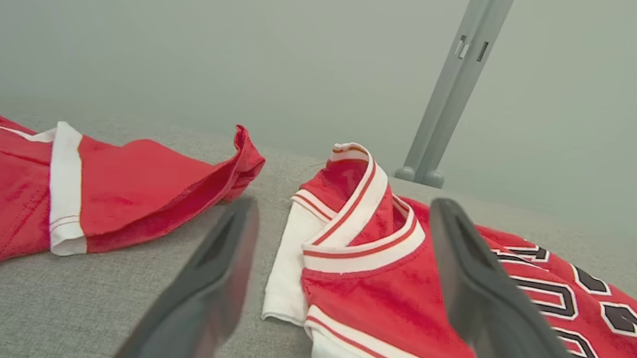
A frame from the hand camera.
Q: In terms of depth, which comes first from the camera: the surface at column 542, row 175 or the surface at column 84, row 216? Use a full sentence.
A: Depth-wise, of the surface at column 542, row 175 and the surface at column 84, row 216, the nearer is the surface at column 84, row 216.
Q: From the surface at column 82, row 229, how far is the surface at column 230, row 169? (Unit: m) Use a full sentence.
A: The straight-line distance between the surface at column 82, row 229 and the surface at column 230, row 169 is 0.095 m.
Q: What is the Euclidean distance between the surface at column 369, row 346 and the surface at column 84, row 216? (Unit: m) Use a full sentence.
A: The segment joining the surface at column 369, row 346 and the surface at column 84, row 216 has a length of 0.182 m.
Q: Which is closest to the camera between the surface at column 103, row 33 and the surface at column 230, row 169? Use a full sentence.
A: Of the surface at column 103, row 33 and the surface at column 230, row 169, the camera is closer to the surface at column 230, row 169.
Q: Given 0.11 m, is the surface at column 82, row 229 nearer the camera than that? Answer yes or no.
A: No
